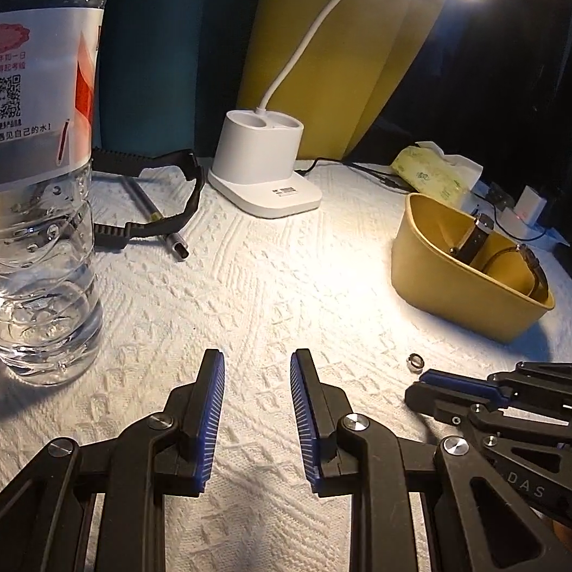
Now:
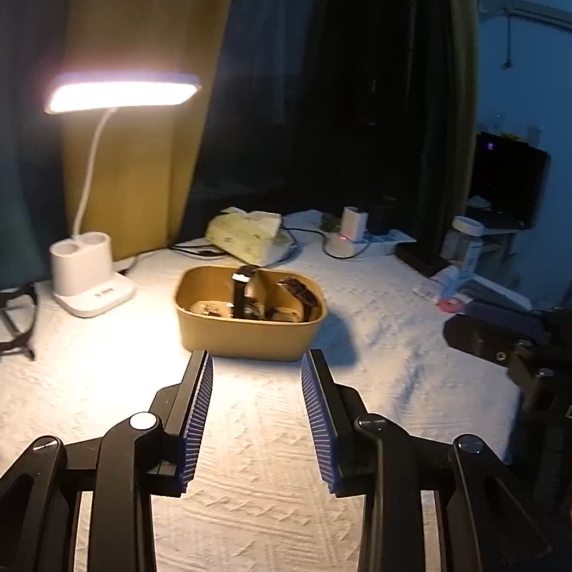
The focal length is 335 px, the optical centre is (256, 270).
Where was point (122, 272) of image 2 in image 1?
[301, 173]
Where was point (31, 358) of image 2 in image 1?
[179, 258]
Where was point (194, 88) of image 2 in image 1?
out of view
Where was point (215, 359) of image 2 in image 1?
[434, 319]
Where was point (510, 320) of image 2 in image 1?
moved
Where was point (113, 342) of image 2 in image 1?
[304, 260]
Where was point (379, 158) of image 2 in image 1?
[531, 146]
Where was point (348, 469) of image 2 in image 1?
on the gripper
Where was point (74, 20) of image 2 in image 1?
out of view
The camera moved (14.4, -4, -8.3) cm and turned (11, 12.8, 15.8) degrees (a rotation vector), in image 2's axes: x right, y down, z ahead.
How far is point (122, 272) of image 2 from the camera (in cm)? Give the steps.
Match in image 1: (301, 173)
Lens distortion: too large to triangulate
Depth by eye ~ 48.1 cm
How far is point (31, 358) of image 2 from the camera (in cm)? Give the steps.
Match in image 1: (179, 258)
Lens distortion: too large to triangulate
Depth by eye ~ 29.2 cm
